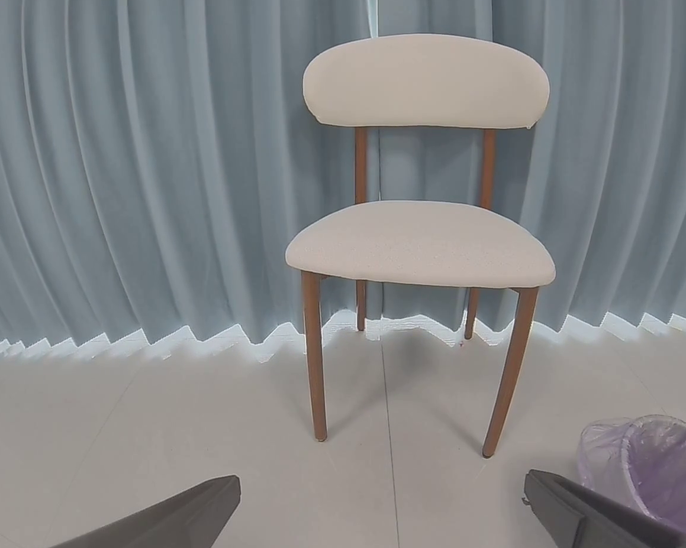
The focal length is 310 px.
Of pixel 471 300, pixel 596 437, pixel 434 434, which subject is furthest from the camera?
pixel 471 300

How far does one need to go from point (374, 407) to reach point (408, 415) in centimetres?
8.8

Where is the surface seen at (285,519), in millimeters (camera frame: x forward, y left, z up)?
(463, 121, -455)

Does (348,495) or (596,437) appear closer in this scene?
(596,437)

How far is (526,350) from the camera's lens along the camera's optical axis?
0.83 metres

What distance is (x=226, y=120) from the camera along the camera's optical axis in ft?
2.21

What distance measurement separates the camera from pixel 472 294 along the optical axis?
833 millimetres

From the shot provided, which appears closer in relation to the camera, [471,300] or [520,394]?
[520,394]

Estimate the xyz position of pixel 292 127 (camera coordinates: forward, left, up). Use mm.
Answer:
(688, 119, 337)

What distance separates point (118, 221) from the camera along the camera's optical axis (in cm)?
77.8

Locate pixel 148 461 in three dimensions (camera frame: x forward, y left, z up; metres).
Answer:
(0.581, 0.480, -0.423)

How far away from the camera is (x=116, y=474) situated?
54.4cm

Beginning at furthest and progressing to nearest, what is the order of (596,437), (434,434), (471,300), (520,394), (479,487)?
1. (471,300)
2. (520,394)
3. (434,434)
4. (479,487)
5. (596,437)

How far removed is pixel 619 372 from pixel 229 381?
1.18 m

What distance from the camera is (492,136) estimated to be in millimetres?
637

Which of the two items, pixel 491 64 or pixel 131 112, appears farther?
pixel 131 112

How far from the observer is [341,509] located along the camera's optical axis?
1.556ft

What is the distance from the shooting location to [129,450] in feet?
1.99

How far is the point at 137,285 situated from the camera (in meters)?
0.87

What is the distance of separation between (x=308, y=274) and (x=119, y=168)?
66.3cm

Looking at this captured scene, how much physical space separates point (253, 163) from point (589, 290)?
1.08m

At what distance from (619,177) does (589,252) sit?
256 mm

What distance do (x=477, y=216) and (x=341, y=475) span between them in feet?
1.94
